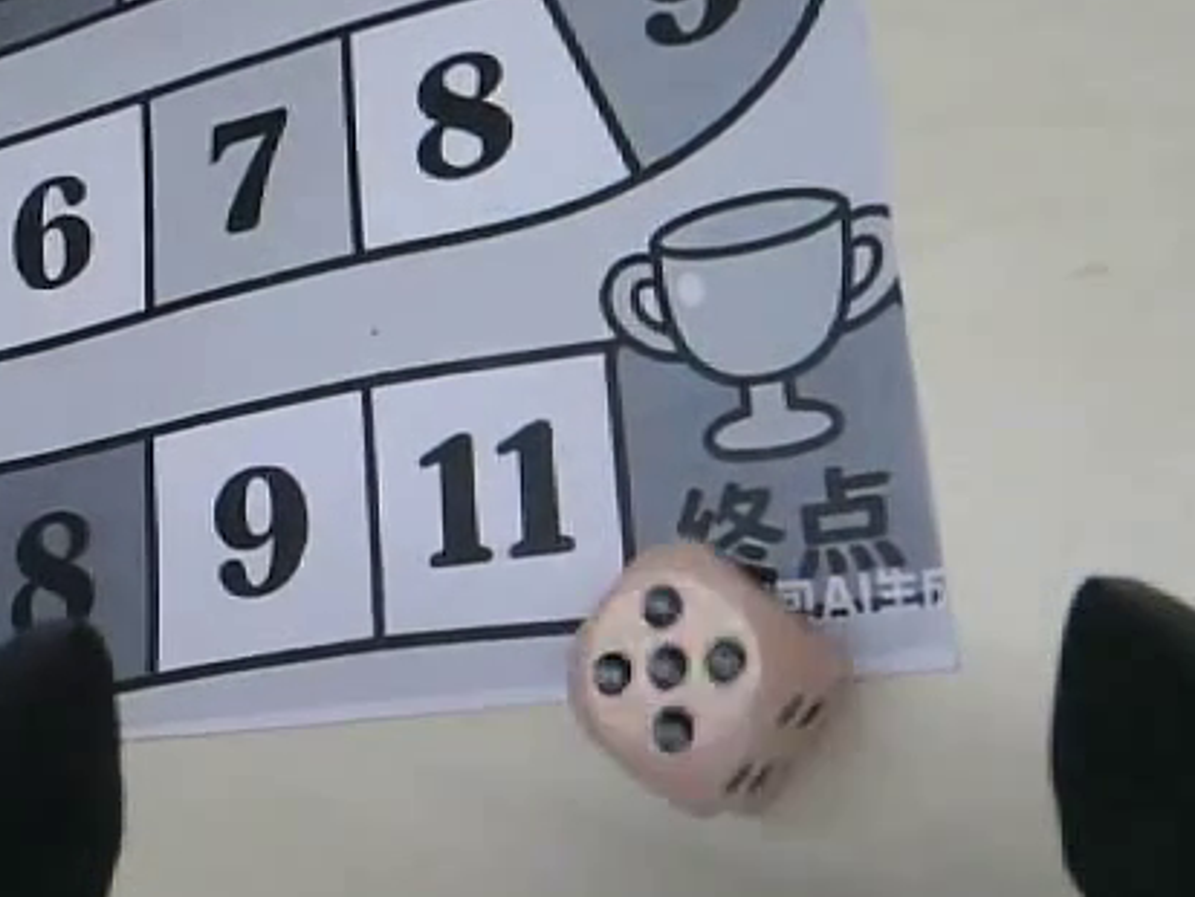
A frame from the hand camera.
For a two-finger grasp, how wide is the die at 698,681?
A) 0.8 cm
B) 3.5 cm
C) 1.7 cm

B

